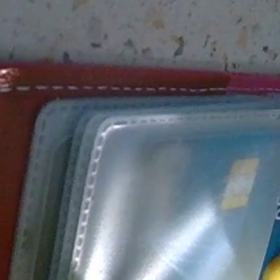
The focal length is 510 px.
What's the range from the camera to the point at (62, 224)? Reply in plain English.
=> Depth: 0.079 meters.
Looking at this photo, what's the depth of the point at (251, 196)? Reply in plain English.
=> Close to 0.112 meters.
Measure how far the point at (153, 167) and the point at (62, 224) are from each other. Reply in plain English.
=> My estimate is 0.018 meters.
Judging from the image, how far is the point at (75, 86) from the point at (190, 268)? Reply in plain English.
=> Roughly 0.051 meters.
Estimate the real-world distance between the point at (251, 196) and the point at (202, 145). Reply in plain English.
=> About 0.024 meters, straight-line.
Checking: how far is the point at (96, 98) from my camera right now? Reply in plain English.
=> Looks like 0.077 meters.
